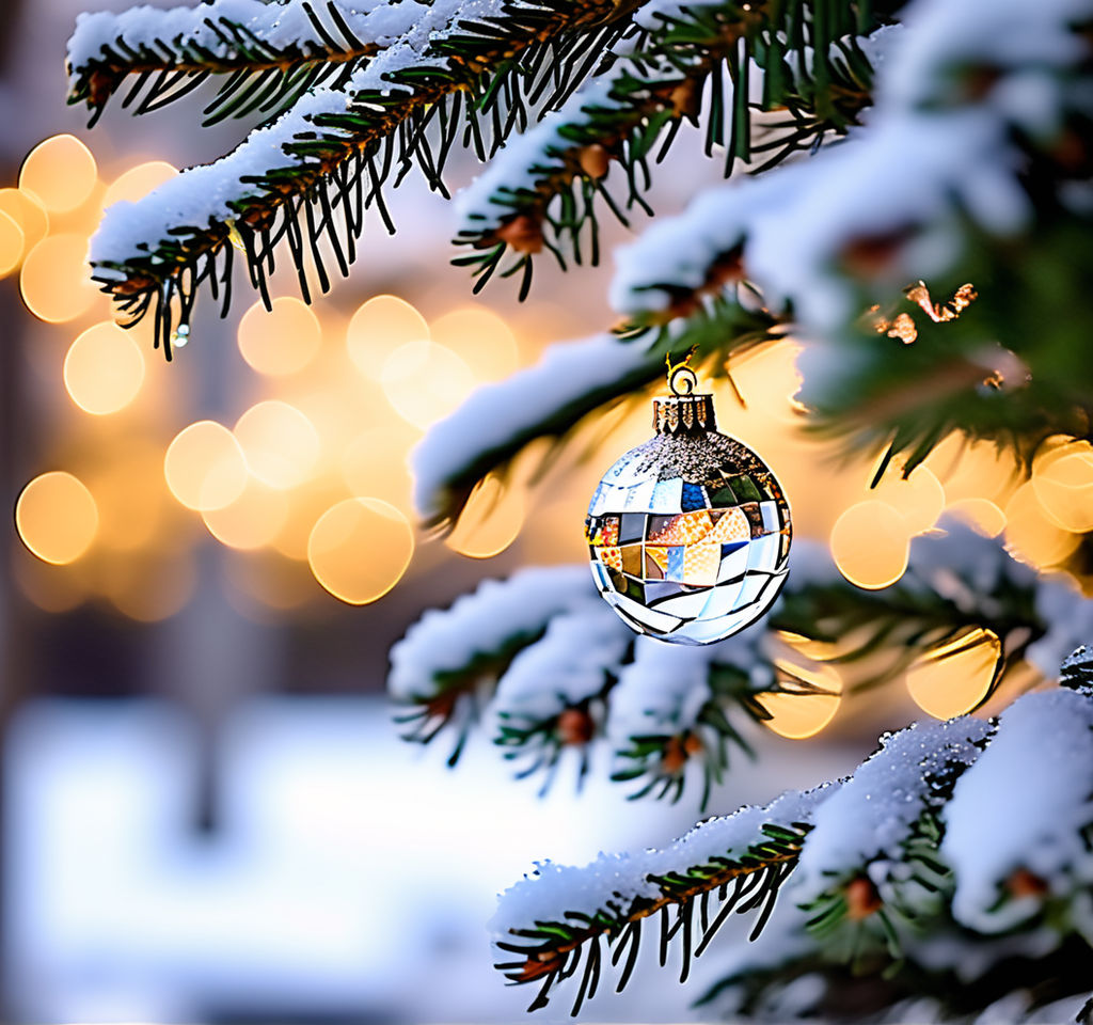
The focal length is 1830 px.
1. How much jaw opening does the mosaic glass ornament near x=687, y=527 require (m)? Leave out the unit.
0.057
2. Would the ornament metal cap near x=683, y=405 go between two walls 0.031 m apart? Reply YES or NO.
YES.
